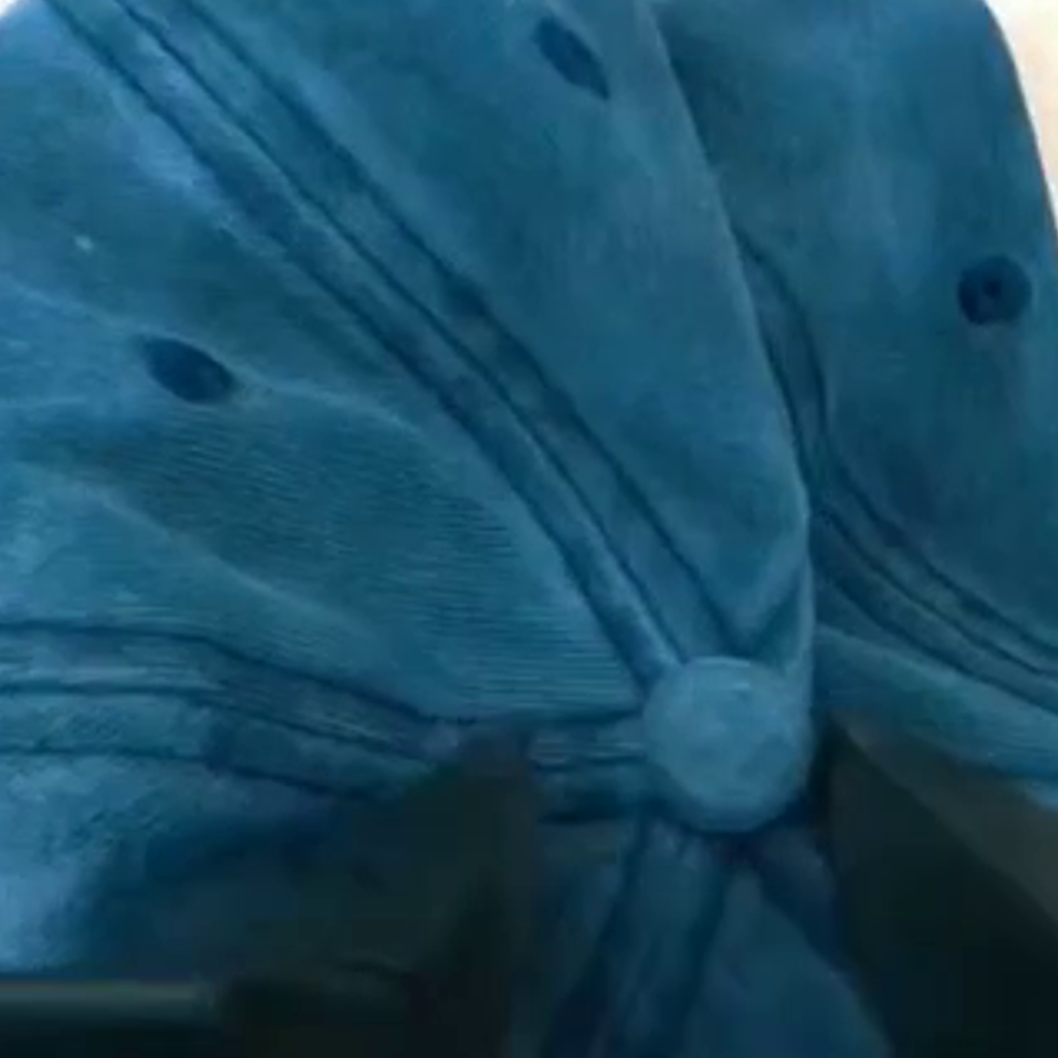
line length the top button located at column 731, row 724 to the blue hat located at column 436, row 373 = 1.8 inches
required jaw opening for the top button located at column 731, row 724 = 0.6 inches
